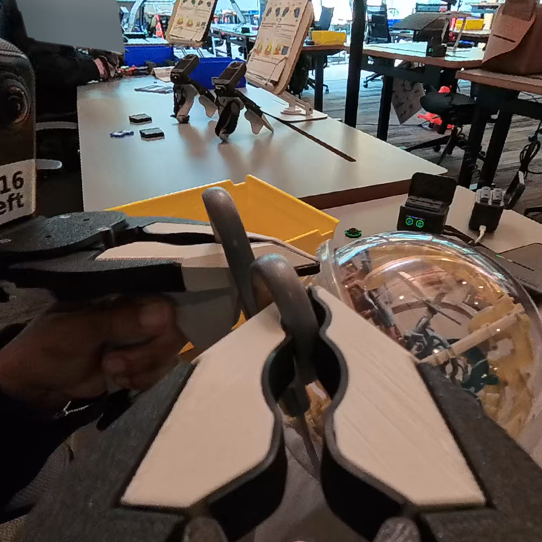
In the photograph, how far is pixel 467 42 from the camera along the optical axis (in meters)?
4.514

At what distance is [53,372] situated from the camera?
0.230 m

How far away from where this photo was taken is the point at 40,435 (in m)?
0.263

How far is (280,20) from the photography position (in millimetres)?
1261

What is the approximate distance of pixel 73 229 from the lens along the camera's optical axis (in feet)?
0.705

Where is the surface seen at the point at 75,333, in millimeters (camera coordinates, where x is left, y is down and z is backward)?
(106, 37, -217)

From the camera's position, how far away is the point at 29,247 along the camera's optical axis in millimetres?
189

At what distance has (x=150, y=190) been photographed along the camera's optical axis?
82.0 centimetres

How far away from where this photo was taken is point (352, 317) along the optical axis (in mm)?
112

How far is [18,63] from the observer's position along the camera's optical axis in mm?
197

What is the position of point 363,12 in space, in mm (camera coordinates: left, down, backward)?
(-335, -875, -1447)

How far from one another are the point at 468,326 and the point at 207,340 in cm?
14.0

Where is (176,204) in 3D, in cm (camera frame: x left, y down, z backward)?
(12.9, -8.4, -57.2)

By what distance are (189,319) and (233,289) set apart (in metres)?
0.030
